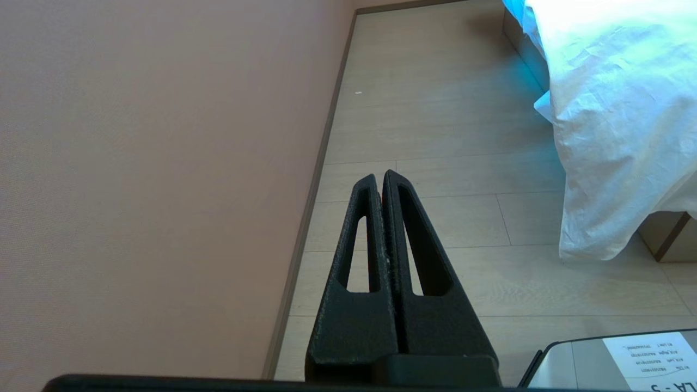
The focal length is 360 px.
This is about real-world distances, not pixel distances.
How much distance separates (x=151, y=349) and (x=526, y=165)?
1081 millimetres

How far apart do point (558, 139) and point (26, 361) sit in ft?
2.36

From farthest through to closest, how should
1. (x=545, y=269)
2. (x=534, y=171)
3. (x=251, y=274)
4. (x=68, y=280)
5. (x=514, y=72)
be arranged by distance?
(x=514, y=72) → (x=534, y=171) → (x=545, y=269) → (x=251, y=274) → (x=68, y=280)

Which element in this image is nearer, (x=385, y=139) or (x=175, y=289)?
(x=175, y=289)

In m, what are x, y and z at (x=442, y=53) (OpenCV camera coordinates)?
(0.446, -0.706, 1.680)

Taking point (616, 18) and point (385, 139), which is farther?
point (385, 139)

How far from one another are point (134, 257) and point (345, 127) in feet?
3.55

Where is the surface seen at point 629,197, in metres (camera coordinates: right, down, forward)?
(0.434, -0.007, 0.543)

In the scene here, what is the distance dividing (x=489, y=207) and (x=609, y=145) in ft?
1.60

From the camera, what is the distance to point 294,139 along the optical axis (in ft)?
3.07

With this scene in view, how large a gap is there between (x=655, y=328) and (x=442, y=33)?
159.2 centimetres

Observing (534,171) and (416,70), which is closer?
(534,171)

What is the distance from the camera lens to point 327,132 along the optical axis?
51.76 inches

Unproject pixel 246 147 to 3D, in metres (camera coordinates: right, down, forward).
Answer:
(-0.189, -0.099, 0.653)

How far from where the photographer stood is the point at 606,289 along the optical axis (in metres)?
0.78

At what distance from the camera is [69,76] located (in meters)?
0.31

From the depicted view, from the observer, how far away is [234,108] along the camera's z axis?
0.60 metres

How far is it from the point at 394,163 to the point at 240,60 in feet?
2.25

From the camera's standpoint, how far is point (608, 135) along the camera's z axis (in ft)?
1.73

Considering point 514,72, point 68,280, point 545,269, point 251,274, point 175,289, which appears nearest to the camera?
point 68,280

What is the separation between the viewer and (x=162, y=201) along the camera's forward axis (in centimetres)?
42.8

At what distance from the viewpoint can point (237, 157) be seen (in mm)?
618

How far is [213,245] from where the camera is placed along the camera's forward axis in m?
0.54
